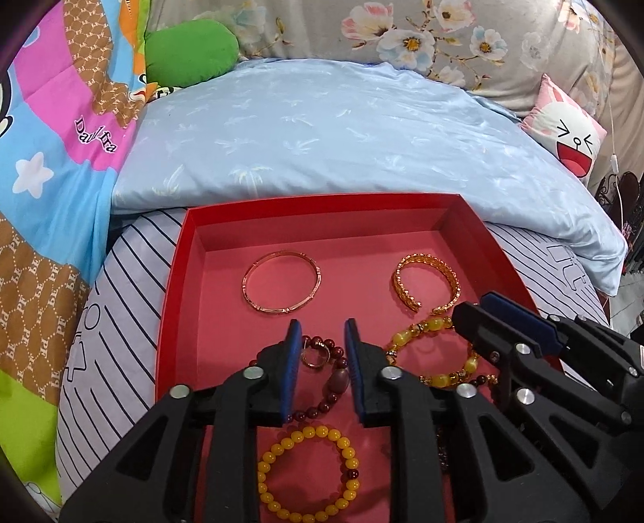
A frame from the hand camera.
Please tell me the depth of point (313,427) as seen from the camera. Tell me briefly.
Answer:
The distance between the lens and point (313,427) is 12.2 centimetres.
Please tell me the depth of point (401,455) as seen from the camera. Tell me briefly.
Answer:
The distance between the lens and point (401,455) is 4.4 centimetres.
Please tell me the depth of point (332,249) as seen from the camera. Tell me briefly.
Answer:
The distance between the lens and point (332,249) is 21.0 centimetres.
Please tell me the depth of point (320,60) as seen from the camera. Tell me briefly.
Answer:
The distance between the lens and point (320,60) is 65.1 centimetres.
Please tell me the depth of point (164,208) as seen from the camera. Tell me briefly.
Answer:
The distance between the lens and point (164,208) is 22.1 centimetres.
